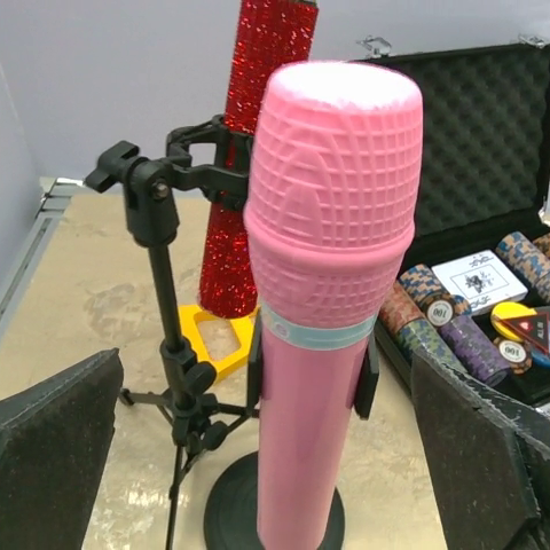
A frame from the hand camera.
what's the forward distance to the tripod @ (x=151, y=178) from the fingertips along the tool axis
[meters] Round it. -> about 0.09 m
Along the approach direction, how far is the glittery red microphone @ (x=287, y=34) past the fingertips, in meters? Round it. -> about 0.16 m
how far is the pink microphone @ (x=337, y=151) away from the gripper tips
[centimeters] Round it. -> about 7 cm
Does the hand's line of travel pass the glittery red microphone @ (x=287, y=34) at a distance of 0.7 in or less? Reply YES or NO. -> NO
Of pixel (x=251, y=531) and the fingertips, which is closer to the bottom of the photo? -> pixel (x=251, y=531)
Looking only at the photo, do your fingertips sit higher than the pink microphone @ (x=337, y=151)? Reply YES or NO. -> NO
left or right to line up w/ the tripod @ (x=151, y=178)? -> left
